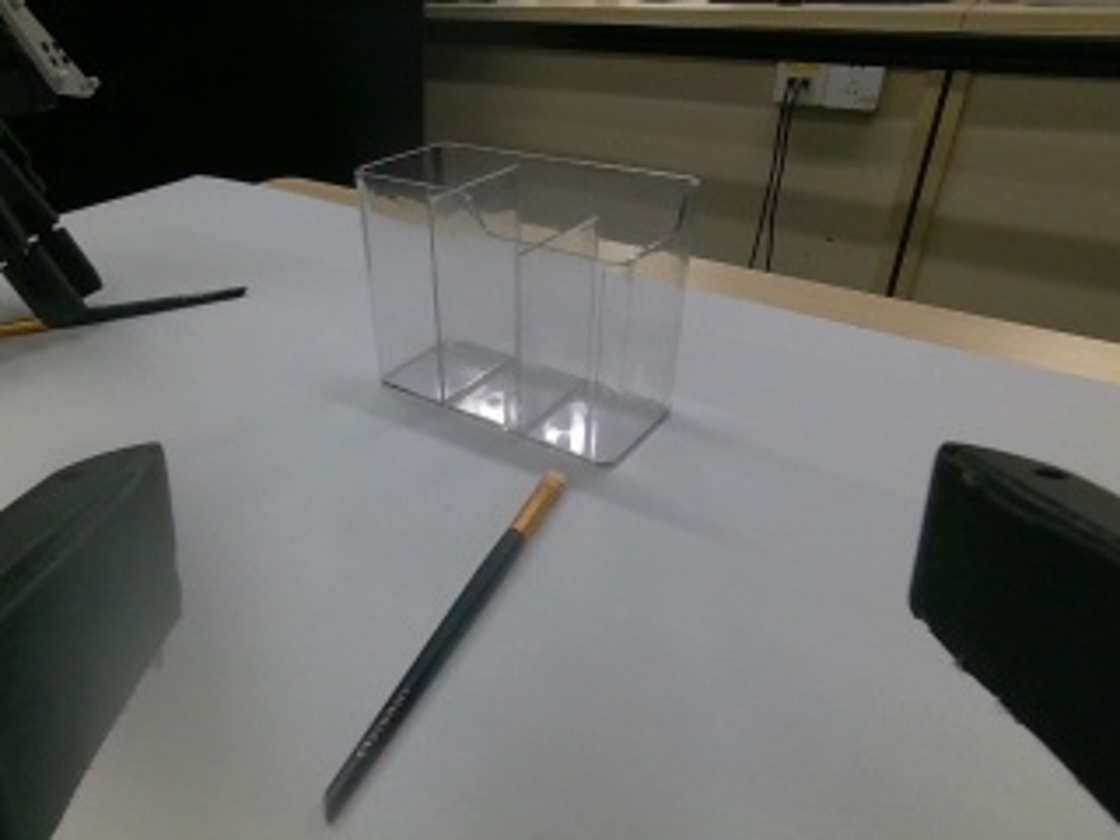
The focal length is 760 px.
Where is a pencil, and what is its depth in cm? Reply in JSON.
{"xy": [502, 558], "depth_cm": 25.1}
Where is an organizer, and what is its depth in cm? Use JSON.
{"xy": [526, 246], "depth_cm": 27.3}
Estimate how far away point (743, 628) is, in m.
0.23
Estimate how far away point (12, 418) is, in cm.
34.7
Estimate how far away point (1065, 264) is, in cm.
126.1
